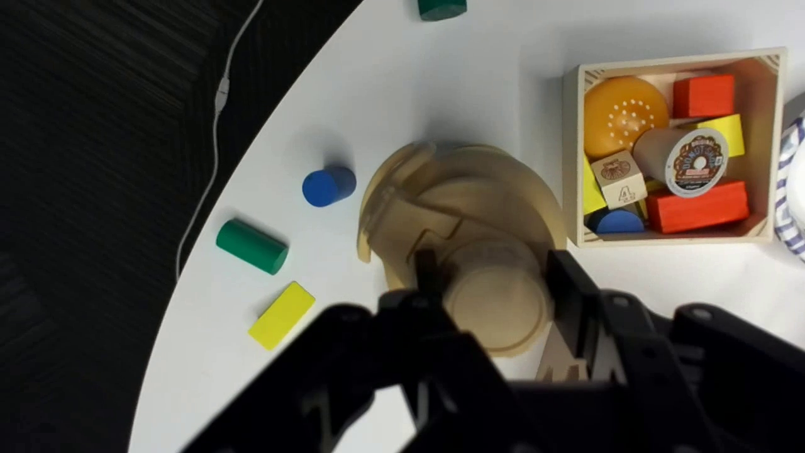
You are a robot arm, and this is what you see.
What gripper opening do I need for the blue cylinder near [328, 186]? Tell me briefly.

Somewhere near 0.028m.

